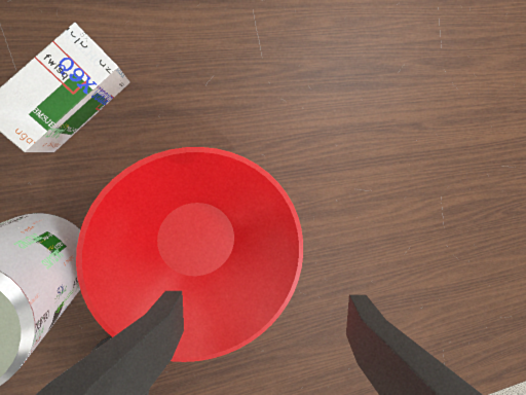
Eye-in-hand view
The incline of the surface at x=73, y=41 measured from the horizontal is 0°.
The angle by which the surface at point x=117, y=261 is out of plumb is 40°.
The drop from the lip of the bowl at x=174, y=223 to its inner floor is 0.050 metres.
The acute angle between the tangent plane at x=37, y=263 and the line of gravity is 0°.
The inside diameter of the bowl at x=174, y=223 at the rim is 0.149 metres.
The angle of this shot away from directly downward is 16°.
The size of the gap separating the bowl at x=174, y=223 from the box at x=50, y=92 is 0.050 metres.
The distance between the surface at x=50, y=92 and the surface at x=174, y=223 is 0.125 metres.
